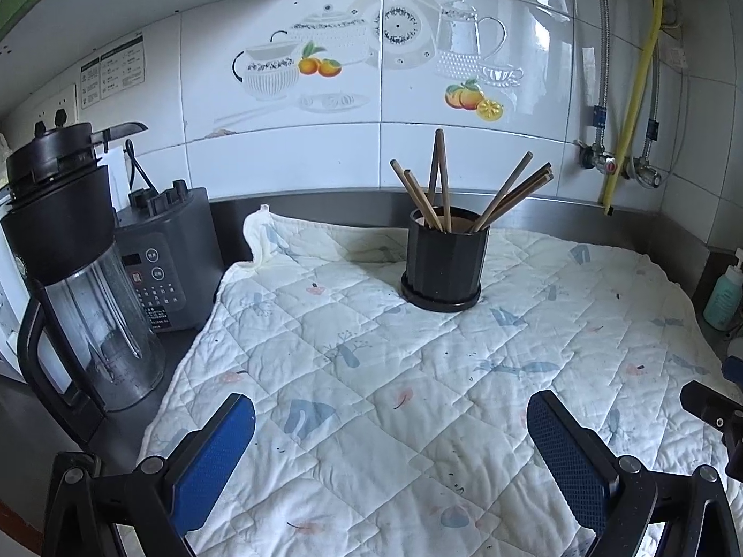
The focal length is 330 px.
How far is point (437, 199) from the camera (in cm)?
50.1
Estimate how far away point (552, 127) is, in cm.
46.3
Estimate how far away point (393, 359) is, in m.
0.346
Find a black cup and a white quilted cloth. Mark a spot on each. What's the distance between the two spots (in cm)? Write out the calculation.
Black cup: pixel (440, 280), depth ≈ 40.7 cm
White quilted cloth: pixel (393, 487), depth ≈ 22.5 cm
Offset in the image plane ≈ 18.0 cm
Depth offset = 40.7 - 22.5 = 18.2 cm
Straight-line distance = √(offset in the image plane² + depth offset²) = √(18.0² + 18.2²) = 25.6 cm
